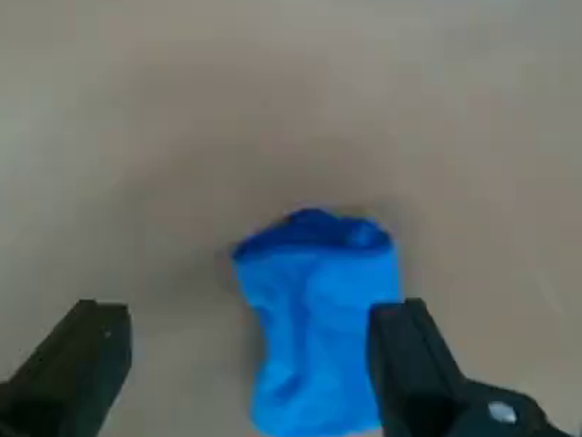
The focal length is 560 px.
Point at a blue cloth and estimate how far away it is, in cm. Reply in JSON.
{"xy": [313, 273], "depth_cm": 33.9}
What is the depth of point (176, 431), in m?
0.408
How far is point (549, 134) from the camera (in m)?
0.365
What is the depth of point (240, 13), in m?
0.344
